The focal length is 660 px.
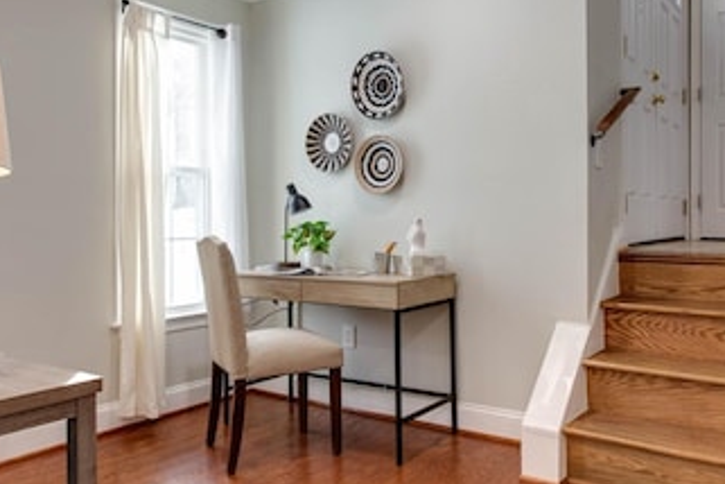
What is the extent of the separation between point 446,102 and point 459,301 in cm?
100

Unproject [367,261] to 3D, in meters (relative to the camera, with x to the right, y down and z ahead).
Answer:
(0.04, 0.10, 3.67)

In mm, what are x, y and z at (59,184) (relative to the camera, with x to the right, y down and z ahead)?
(-1378, -272, 3160)

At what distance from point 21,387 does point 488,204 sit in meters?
2.14

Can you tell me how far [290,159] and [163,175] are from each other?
739 mm

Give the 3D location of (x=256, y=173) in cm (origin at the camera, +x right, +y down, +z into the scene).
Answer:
(-64, -43, 412)

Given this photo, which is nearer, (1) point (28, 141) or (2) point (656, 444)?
(2) point (656, 444)

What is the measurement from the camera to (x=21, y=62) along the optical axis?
9.87ft

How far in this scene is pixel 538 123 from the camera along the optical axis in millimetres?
2995

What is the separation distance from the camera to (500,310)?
316 cm

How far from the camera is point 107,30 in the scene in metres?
3.33

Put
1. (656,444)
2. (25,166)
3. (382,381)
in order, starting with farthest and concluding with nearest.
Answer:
(382,381)
(25,166)
(656,444)

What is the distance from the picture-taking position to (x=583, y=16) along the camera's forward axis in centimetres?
282

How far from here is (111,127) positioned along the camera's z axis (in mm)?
3344

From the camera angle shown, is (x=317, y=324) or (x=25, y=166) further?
(x=317, y=324)

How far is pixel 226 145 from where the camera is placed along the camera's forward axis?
12.9 feet

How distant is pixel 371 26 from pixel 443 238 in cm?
123

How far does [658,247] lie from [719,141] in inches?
43.1

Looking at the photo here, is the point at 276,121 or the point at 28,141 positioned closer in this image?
the point at 28,141

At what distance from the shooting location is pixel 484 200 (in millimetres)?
3200

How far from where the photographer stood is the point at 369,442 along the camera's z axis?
10.4 feet

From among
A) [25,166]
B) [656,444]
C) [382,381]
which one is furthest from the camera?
[382,381]

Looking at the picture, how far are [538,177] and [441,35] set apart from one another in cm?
91
